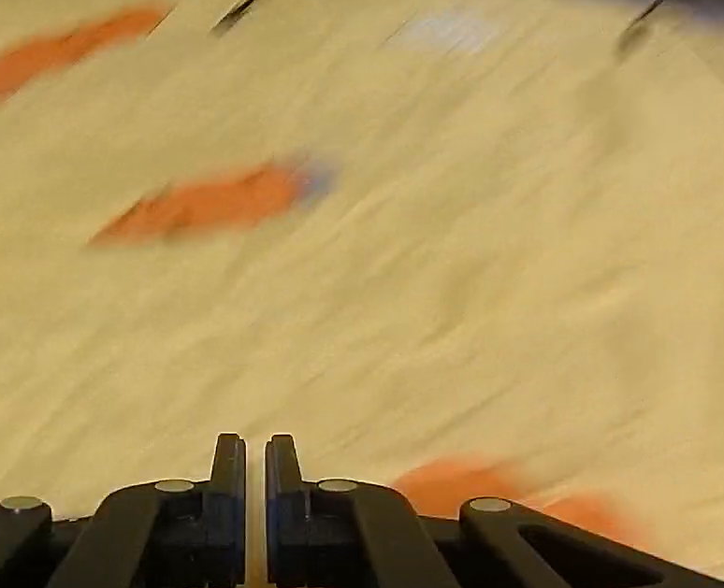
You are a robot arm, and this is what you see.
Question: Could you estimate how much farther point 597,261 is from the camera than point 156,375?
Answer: by 40 mm

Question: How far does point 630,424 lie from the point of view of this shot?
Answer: It's roughly 196 mm from the lens.

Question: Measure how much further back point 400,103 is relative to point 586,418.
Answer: That's about 161 mm.

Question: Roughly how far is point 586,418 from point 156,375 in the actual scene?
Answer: Straight line: 134 mm.

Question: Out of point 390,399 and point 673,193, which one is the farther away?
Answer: My answer is point 673,193.

